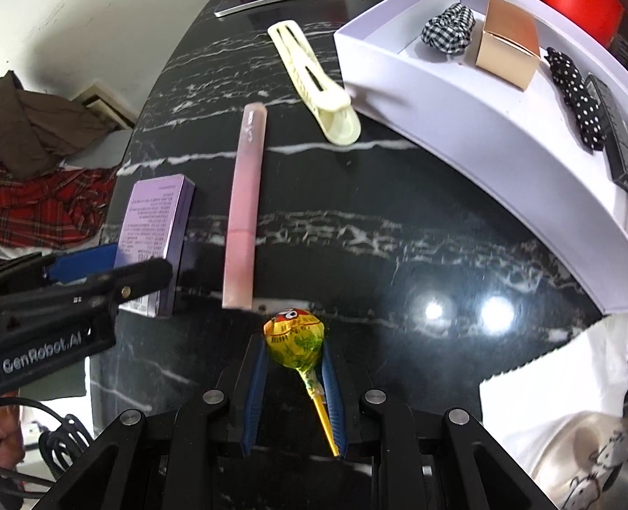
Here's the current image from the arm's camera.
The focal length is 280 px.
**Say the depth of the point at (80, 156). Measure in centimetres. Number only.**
52.5

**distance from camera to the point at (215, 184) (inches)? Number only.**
6.6

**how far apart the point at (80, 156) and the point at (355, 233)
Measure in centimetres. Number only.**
79.8

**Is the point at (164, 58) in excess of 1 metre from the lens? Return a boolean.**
false

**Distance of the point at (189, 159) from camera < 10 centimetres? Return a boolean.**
false

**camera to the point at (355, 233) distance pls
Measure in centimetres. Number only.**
14.4

